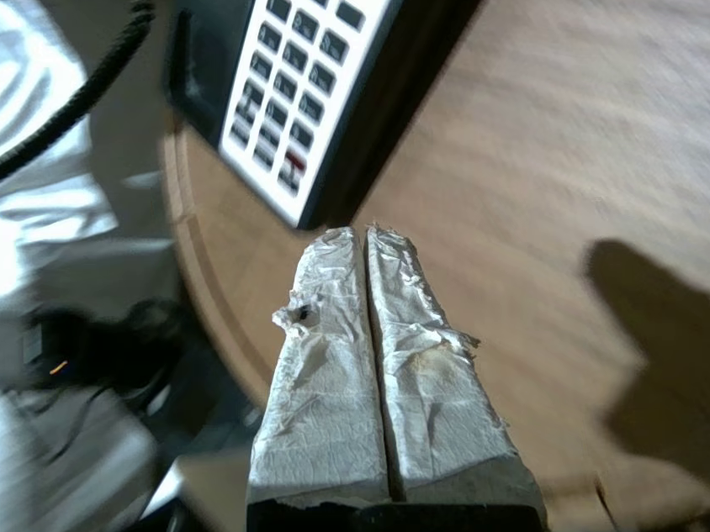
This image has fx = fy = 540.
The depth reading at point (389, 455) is 7 centimeters.
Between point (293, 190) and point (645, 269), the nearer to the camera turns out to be point (645, 269).
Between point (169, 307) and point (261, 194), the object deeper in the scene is point (169, 307).
